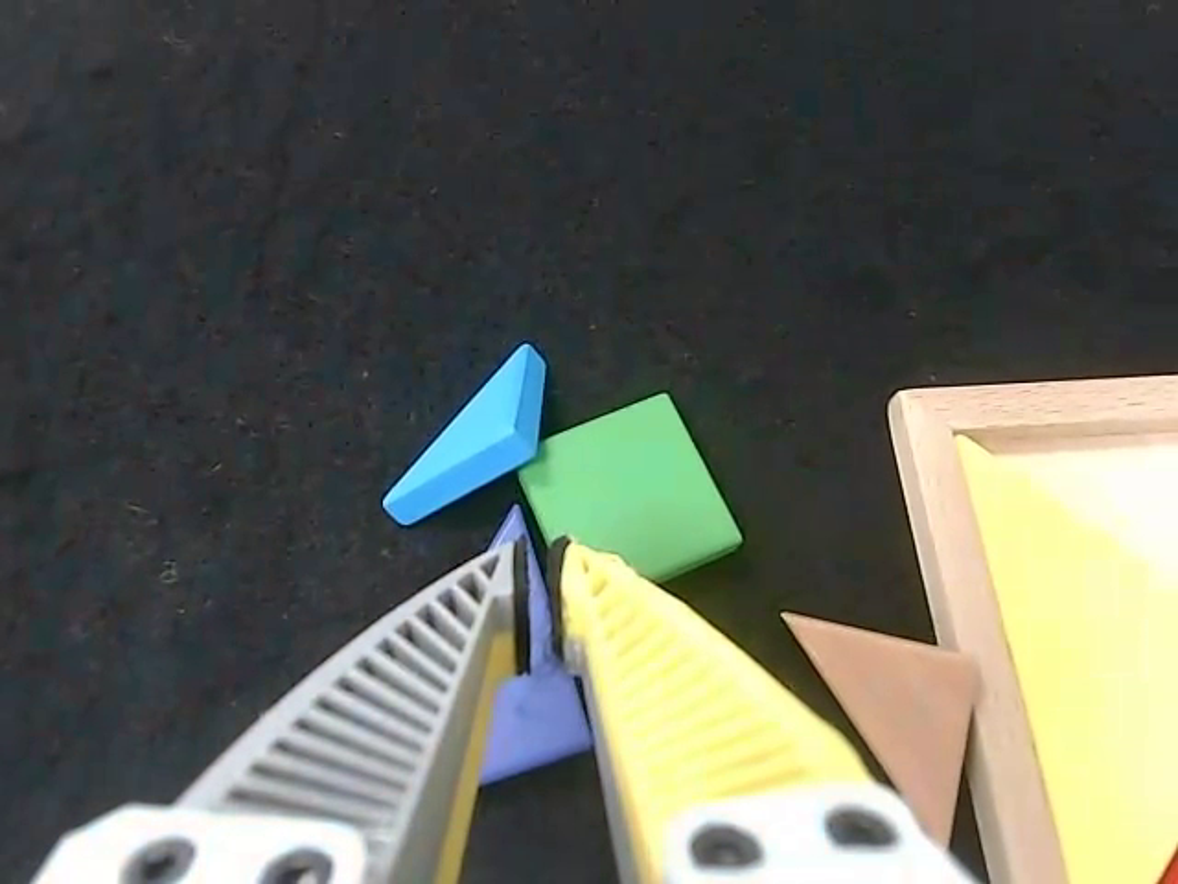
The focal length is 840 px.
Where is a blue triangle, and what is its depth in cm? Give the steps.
Pixel: (470, 444)
Edges: (416, 522), (544, 382)
Size in the image = √((544 − 416)² + (522 − 382)²) = 190 px
Actual size ≈ 3.9 cm
Distance = focal length × actual size / size in the image = 840 × 3.9 / 190 = 17.2 cm
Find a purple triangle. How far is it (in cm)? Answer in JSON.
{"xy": [525, 721], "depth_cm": 14.9}
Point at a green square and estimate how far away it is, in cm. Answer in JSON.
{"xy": [632, 483], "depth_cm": 16.8}
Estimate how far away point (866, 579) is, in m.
0.170
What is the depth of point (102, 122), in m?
0.218
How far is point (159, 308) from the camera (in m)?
0.196
